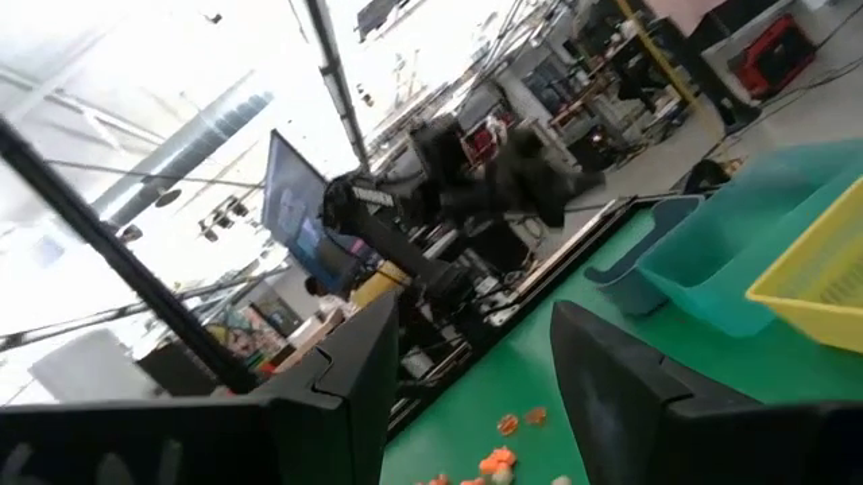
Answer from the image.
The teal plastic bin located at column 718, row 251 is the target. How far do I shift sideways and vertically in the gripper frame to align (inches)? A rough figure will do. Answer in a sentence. To center the teal plastic bin located at column 718, row 251 on the tool axis, the gripper moves 11 in to the right and 4 in down.
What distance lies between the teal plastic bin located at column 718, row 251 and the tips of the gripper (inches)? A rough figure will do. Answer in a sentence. Right now, the teal plastic bin located at column 718, row 251 is 17 in from the gripper tips.
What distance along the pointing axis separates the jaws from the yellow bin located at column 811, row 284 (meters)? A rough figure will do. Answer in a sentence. Ignoring sideways offset, the yellow bin located at column 811, row 284 is ahead of the fingertips along the tool axis by 0.19 m.
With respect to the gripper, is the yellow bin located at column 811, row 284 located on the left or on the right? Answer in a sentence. To center on the yellow bin located at column 811, row 284, the arm must translate right.
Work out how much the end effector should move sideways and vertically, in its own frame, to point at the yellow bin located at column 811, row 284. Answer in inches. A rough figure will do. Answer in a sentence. The alignment correction needed for the yellow bin located at column 811, row 284 in gripper coordinates is 11 in to the right and 3 in down.
